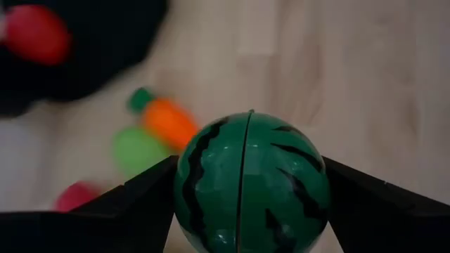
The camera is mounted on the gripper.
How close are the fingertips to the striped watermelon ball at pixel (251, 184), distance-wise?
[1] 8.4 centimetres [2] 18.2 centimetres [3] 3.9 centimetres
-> [3]
